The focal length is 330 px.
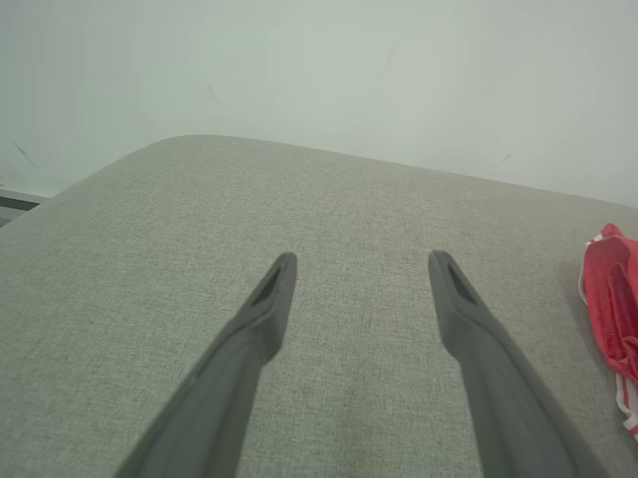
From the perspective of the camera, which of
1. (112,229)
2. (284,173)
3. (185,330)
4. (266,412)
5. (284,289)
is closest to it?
(284,289)

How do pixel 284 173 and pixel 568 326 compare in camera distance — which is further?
pixel 284 173

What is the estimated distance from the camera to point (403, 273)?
24.6 cm

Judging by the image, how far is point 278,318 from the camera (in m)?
0.086

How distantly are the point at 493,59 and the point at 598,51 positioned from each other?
17.5 centimetres

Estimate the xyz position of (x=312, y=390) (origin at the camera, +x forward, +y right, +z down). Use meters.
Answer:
(0.178, -0.004, 0.085)

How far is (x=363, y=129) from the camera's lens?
621 millimetres

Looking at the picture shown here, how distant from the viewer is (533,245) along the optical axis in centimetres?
28.8

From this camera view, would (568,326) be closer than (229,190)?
Yes

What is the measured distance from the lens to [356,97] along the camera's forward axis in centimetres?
59.4

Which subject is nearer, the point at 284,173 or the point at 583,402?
the point at 583,402

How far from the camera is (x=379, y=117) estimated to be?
1.986ft

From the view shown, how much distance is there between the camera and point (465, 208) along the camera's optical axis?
0.341 metres

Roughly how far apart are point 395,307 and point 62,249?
0.845ft

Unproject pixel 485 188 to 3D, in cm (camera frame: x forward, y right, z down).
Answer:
(40.3, 21.9, -6.7)

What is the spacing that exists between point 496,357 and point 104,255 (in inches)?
10.95

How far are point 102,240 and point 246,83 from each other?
447mm

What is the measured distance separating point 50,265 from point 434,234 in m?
0.305

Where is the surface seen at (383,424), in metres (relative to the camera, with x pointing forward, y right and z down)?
(0.165, 0.035, 0.100)

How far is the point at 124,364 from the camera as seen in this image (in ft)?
0.621

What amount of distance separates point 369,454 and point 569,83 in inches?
26.30

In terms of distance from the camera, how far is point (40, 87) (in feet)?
2.194

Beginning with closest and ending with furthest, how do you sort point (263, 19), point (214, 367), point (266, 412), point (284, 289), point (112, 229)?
1. point (214, 367)
2. point (284, 289)
3. point (266, 412)
4. point (112, 229)
5. point (263, 19)
